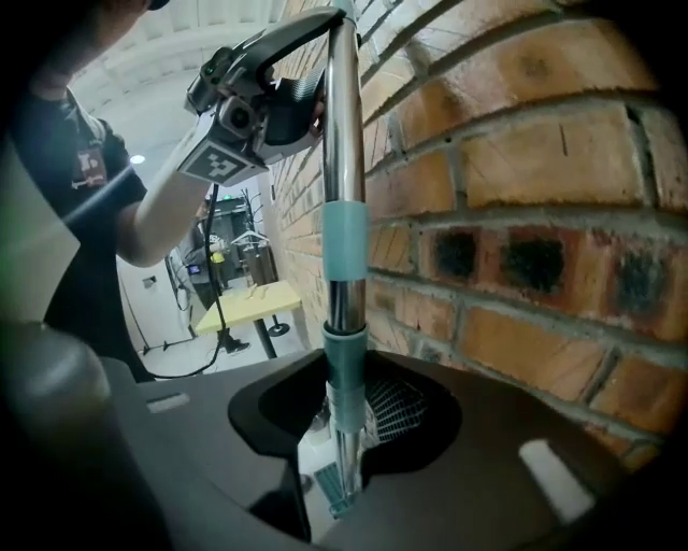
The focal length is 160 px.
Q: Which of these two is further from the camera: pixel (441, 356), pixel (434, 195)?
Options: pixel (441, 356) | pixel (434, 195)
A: pixel (441, 356)
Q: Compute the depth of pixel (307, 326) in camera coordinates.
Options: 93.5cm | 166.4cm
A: 93.5cm
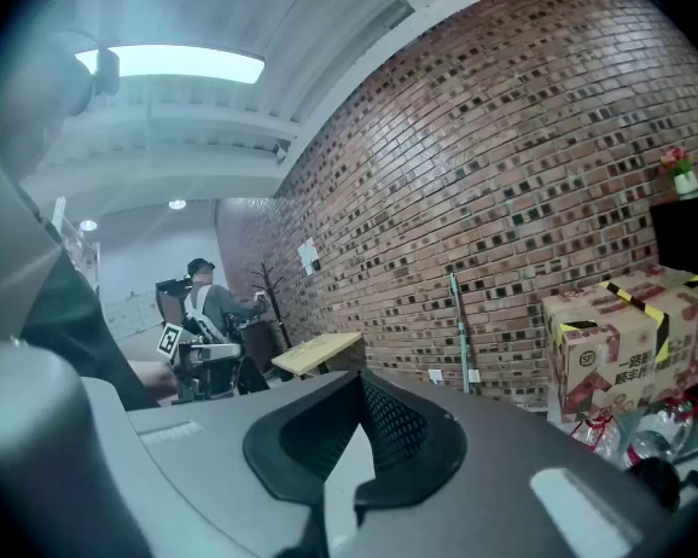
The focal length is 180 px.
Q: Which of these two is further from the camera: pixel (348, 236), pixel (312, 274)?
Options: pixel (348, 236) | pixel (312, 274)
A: pixel (312, 274)
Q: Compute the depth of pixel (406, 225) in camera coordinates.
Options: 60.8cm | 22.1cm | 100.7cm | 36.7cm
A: 100.7cm
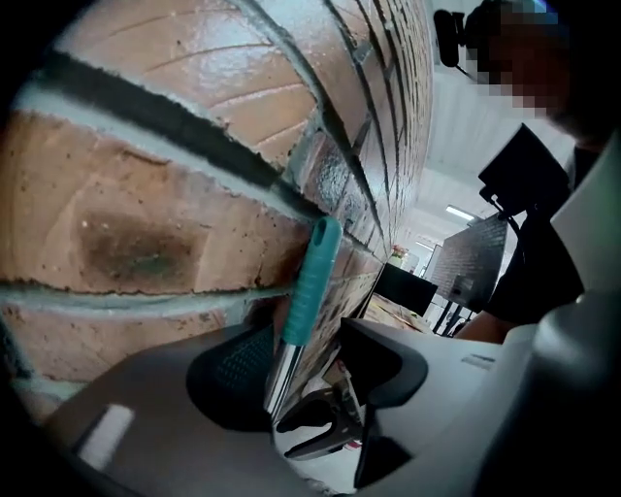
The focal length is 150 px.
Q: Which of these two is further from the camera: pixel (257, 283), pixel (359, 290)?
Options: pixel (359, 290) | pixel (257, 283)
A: pixel (359, 290)
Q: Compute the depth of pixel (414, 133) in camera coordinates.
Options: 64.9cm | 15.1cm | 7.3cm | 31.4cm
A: 31.4cm
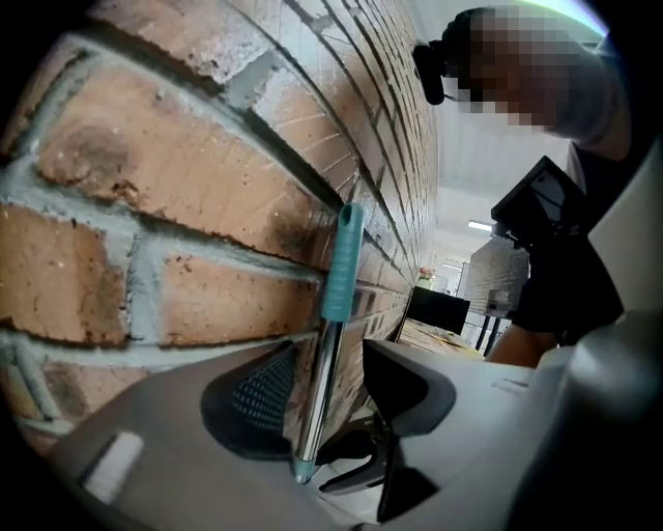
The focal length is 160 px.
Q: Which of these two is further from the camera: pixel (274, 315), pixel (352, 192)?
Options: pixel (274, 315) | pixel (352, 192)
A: pixel (352, 192)
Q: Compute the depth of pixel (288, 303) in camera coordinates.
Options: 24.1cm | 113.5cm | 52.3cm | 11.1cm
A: 11.1cm
